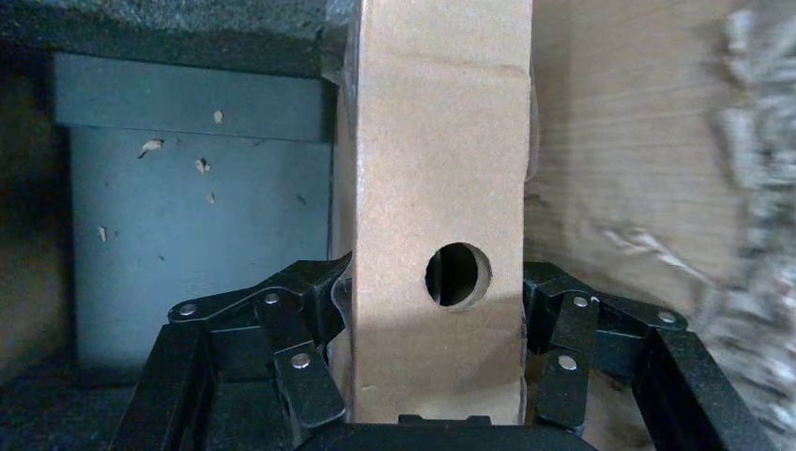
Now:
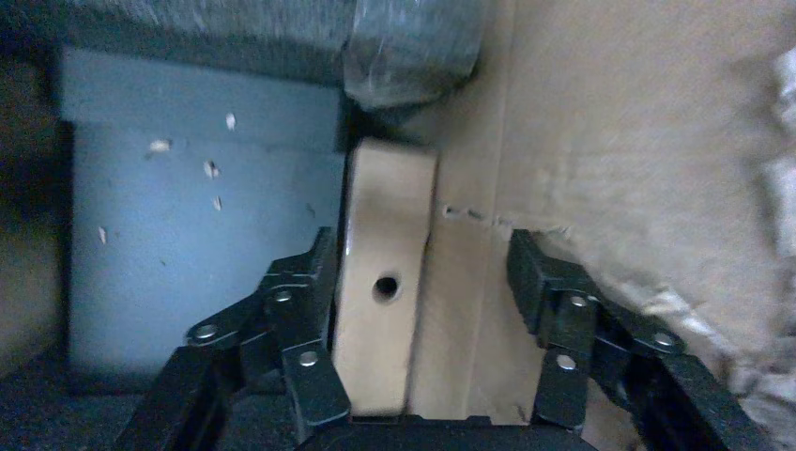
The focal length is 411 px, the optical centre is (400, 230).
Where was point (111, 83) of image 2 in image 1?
[101, 86]
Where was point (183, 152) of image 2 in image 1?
[174, 150]
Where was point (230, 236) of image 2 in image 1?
[225, 229]
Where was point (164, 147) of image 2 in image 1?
[156, 146]
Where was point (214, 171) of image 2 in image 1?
[205, 166]
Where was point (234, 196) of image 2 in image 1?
[226, 190]
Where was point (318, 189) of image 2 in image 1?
[307, 179]
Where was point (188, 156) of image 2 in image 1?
[179, 153]
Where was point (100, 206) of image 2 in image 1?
[99, 206]
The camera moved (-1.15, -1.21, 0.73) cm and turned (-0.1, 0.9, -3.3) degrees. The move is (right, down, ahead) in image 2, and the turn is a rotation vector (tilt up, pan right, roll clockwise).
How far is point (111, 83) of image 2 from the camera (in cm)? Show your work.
In image 1: (101, 86)
Lens distortion: small
With the camera's turn undone = (101, 86) rotated by (0.1, -0.9, 3.3) degrees = (100, 66)
Parallax in y = 66 − 83 = -17 px
Pixels from centre = 66 − 230 = -164 px
Depth = (focal length × move down − pixels from centre × move ahead) ÷ parallax = (411 × (-1.21) − (-164) × 0.73) ÷ (-17) = (-497.31 − (-119.72)) ÷ (-17) = -377.59 ÷ (-17) = 22.2 cm
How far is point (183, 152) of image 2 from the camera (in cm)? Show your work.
In image 1: (174, 150)
Lens distortion: small
With the camera's turn undone = (174, 150) rotated by (0.1, -0.9, 3.3) degrees = (171, 135)
Parallax in y = 135 − 152 = -17 px
Pixels from centre = 135 − 230 = -95 px
Depth = (focal length × move down − pixels from centre × move ahead) ÷ parallax = (411 × (-1.21) − (-95) × 0.73) ÷ (-17) = (-497.31 − (-69.35)) ÷ (-17) = -427.96 ÷ (-17) = 25.2 cm
